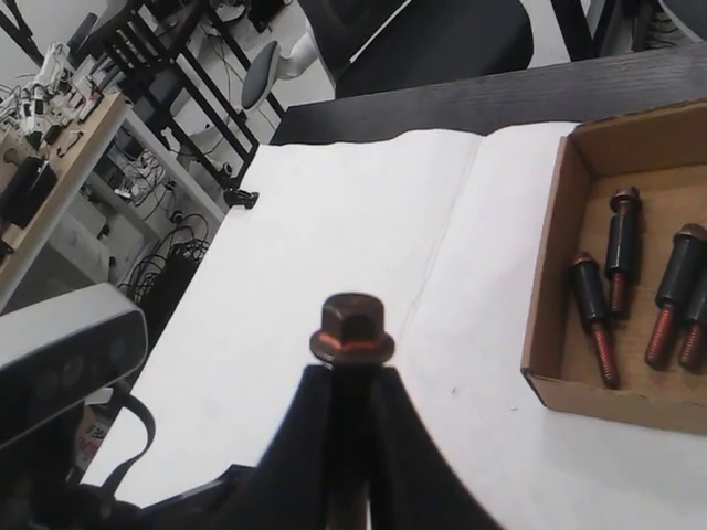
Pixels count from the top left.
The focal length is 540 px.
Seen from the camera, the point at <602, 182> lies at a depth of three hundred seventy-six millimetres.
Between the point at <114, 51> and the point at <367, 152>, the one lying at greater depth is the point at <114, 51>.
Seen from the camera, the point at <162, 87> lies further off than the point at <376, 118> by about one thousand seven hundred millimetres.
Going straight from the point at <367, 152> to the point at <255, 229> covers one hundred fifty-two millimetres.
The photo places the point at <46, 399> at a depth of one hundred sixty-five millimetres.
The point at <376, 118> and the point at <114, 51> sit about two thousand one hundred sixty-two millimetres from each other.
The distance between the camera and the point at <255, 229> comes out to six hundred millimetres.
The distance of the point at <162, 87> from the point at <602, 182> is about two thousand two hundred fifty-one millimetres.
